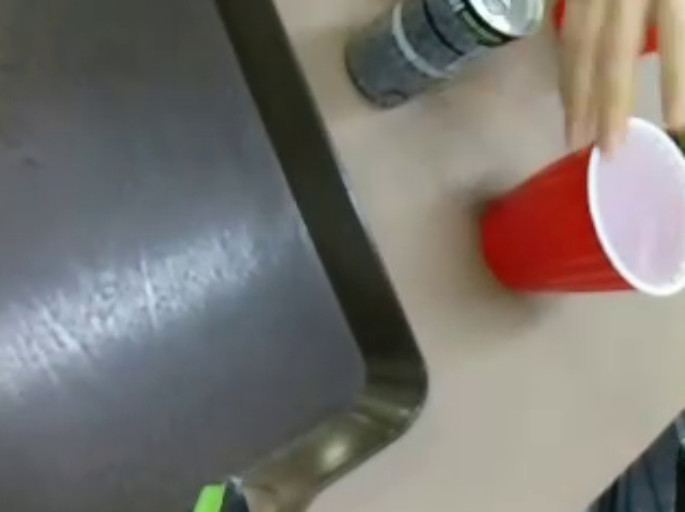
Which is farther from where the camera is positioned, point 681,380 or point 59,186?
point 681,380

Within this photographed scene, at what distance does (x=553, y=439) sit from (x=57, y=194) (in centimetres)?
32.3

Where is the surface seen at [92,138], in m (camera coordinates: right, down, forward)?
(-0.117, -0.053, 0.353)

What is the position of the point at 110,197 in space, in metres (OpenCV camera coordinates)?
(-0.107, -0.025, 0.354)

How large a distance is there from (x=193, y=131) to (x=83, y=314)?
10.5cm

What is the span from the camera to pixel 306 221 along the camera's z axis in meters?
0.406

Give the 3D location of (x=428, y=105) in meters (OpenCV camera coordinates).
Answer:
(0.051, -0.090, 0.468)

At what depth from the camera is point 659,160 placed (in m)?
0.423

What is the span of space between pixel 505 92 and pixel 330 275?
0.191 metres

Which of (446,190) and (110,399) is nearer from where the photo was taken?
(110,399)

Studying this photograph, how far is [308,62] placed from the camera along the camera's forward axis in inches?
16.82

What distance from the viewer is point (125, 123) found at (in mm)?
363

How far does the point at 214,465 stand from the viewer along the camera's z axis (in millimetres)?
360

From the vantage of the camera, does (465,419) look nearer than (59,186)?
No

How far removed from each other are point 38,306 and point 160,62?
134 mm

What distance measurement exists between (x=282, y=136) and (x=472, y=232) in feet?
0.450

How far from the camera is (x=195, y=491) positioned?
352mm

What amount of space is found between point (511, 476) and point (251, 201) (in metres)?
0.223

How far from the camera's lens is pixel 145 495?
34.0 cm

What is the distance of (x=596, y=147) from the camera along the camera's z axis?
0.397 metres

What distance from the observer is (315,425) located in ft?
1.284

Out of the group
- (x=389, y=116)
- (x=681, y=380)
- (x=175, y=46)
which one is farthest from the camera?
(x=681, y=380)

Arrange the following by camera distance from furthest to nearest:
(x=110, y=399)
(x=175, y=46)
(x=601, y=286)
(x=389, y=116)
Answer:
(x=389, y=116) > (x=601, y=286) > (x=175, y=46) > (x=110, y=399)
